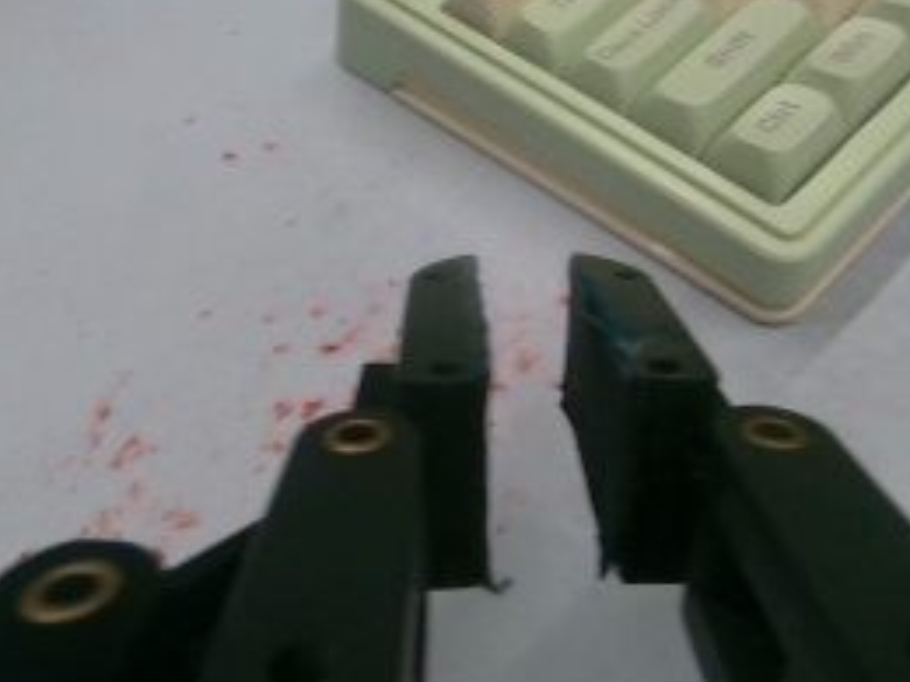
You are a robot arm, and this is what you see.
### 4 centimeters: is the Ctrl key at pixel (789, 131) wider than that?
no

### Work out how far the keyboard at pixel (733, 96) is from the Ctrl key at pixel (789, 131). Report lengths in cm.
1.4 centimeters

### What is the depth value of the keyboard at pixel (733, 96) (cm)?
14.9 centimeters

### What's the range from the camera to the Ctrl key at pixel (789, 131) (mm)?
141 millimeters

